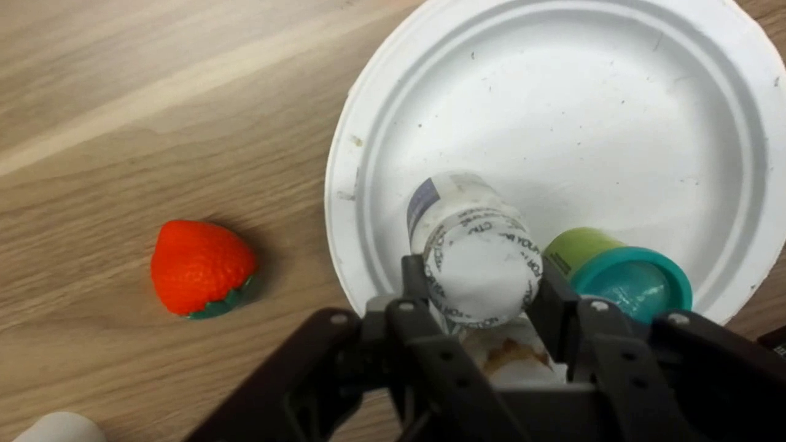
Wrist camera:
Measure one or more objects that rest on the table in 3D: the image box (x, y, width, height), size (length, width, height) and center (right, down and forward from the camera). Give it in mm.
red toy strawberry: [150, 220, 107, 99], [44, 39, 41], [-88, 19, 218] mm

